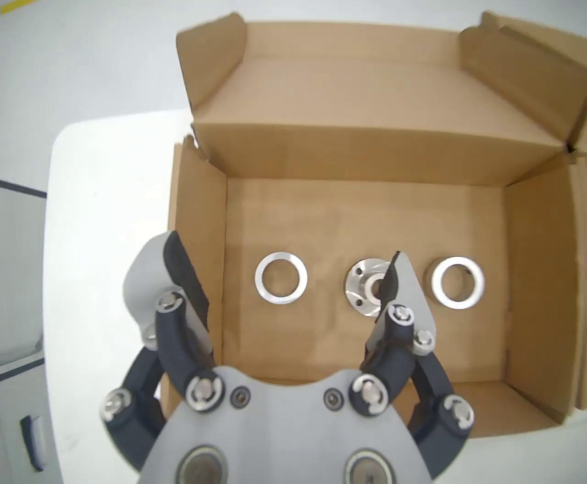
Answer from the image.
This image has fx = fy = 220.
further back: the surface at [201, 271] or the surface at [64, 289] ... The surface at [64, 289].
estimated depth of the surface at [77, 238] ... 23.4cm.
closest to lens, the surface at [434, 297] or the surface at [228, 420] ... The surface at [228, 420].
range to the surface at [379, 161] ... 19.4cm.
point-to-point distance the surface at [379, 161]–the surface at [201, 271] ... 18.4cm.
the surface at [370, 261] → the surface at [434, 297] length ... 6.8cm.
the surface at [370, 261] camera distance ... 21.2cm.
